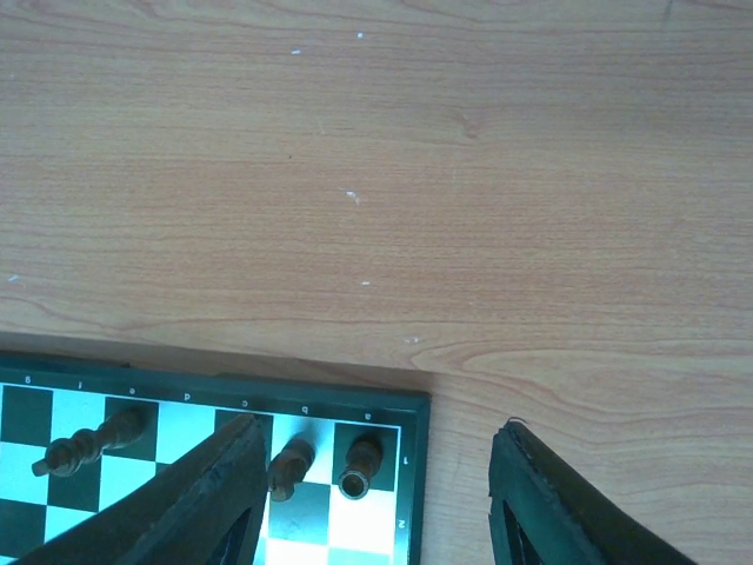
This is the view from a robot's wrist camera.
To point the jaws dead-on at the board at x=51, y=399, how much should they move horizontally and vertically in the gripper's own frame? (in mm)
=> left 182; down 94
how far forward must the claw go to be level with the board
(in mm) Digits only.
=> 122
